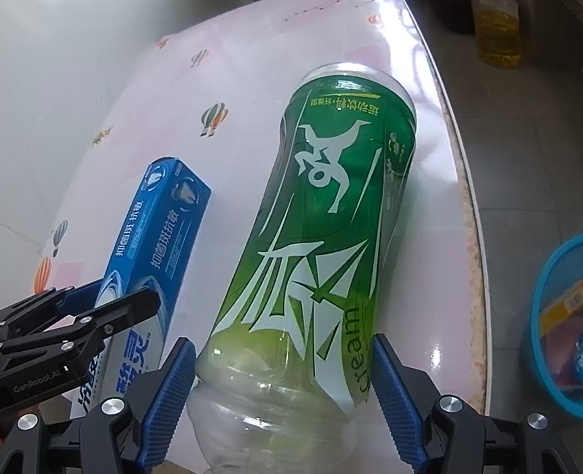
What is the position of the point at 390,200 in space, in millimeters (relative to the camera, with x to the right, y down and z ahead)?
(42, -16, 131)

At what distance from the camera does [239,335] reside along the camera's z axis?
0.334ft

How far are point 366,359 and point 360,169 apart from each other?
0.07 m

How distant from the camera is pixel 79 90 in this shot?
0.51 metres

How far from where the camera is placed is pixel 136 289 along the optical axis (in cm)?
18.4

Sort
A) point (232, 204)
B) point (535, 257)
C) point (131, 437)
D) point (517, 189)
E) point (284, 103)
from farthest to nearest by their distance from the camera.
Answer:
1. point (517, 189)
2. point (535, 257)
3. point (284, 103)
4. point (232, 204)
5. point (131, 437)

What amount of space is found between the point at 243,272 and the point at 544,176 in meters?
0.79

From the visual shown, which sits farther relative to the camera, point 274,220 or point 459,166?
point 459,166

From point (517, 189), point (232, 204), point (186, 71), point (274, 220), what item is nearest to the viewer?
point (274, 220)

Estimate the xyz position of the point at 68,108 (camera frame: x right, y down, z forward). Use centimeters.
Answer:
(-45.1, -27.6, 49.3)

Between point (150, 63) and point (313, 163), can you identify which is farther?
point (150, 63)

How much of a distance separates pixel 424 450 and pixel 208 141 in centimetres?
31.2

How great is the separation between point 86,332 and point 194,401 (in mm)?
75

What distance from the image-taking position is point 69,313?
0.18m

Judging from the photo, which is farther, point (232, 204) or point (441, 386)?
point (232, 204)

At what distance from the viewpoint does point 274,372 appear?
0.09 metres

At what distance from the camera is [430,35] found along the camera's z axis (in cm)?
93.3

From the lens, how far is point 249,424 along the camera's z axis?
0.09m

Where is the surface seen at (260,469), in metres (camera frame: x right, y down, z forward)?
(-0.010, 0.076, 0.084)

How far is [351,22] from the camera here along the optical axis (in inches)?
12.06

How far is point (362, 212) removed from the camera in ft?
0.39

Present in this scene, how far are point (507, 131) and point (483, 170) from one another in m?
0.16

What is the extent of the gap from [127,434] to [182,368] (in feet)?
0.12
